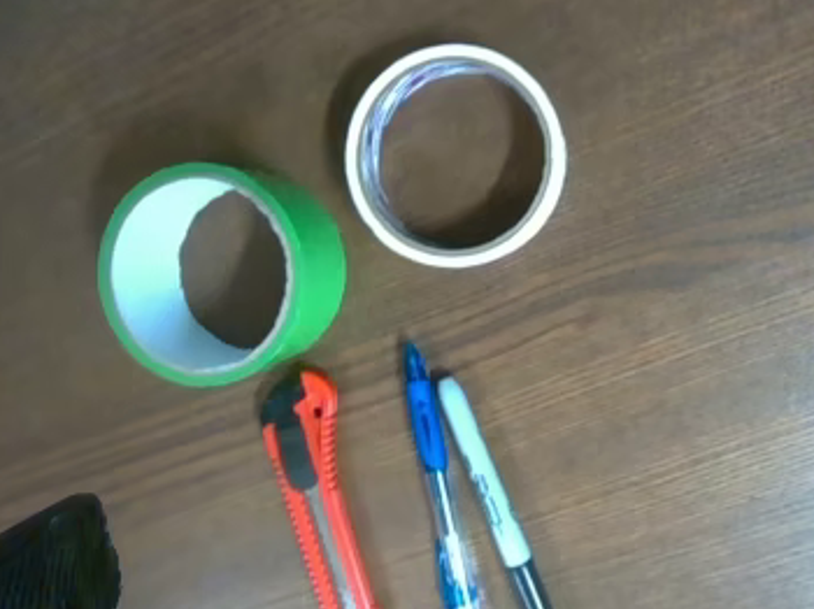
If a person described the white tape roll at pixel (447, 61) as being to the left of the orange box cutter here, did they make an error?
yes
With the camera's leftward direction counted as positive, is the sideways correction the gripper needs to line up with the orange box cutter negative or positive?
positive
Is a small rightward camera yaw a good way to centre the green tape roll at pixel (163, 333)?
no
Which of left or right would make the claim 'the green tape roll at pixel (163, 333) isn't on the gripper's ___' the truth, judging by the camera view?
right
